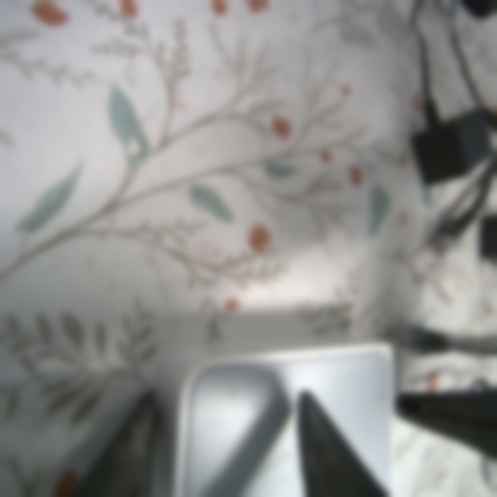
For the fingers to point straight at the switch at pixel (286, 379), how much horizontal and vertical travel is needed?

Right 2.2 cm, up 0.5 cm

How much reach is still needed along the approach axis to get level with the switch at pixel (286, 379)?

0.7 cm

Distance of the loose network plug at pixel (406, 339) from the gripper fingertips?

13.4 cm

